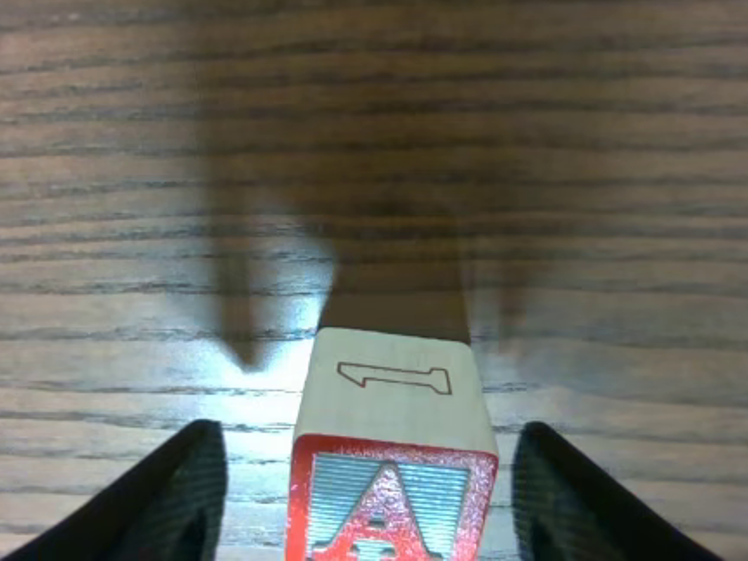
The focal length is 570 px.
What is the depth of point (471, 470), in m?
0.08
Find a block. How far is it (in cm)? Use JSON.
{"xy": [397, 451], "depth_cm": 7.8}
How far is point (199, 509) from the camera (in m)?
0.08
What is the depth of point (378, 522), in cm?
8.3
